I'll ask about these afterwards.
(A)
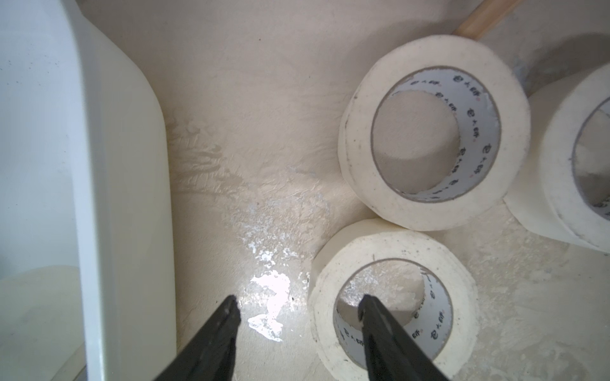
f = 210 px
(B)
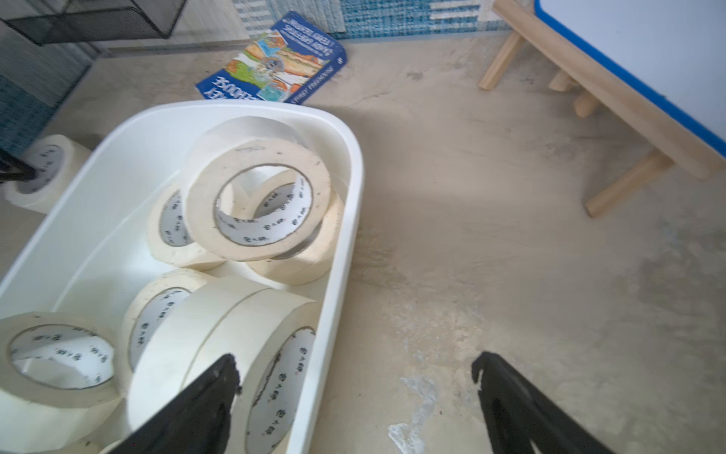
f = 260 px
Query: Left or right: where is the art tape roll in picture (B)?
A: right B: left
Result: B
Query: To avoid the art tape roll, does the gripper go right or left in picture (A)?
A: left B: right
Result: A
